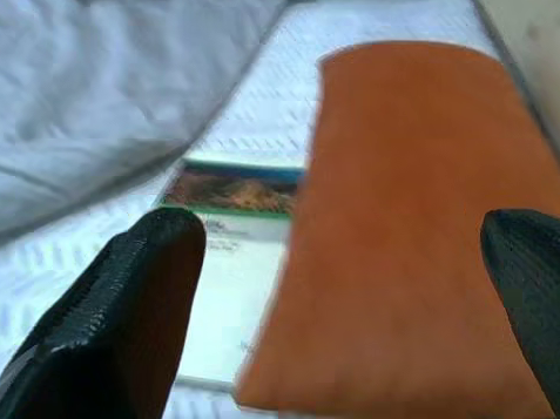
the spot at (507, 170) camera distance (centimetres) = 33
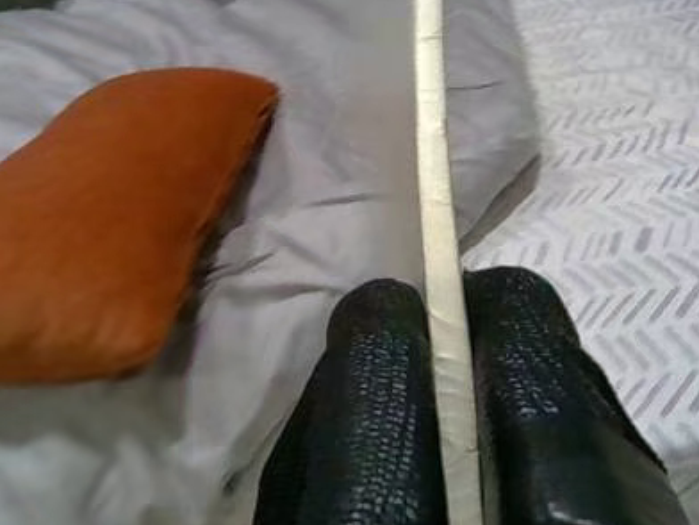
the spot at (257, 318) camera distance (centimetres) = 51
